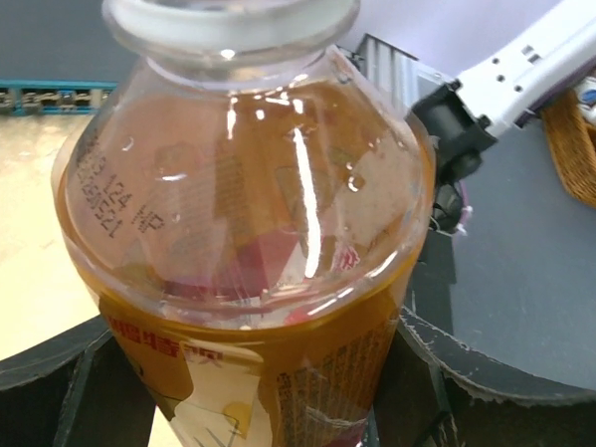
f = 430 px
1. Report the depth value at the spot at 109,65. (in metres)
0.412 m
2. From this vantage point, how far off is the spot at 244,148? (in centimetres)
6.4 cm
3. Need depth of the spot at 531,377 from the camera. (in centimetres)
7.5 cm
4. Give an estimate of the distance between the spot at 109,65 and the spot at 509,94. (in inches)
14.9 in
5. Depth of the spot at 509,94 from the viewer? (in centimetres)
39.3 cm
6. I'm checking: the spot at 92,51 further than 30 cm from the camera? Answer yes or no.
Yes
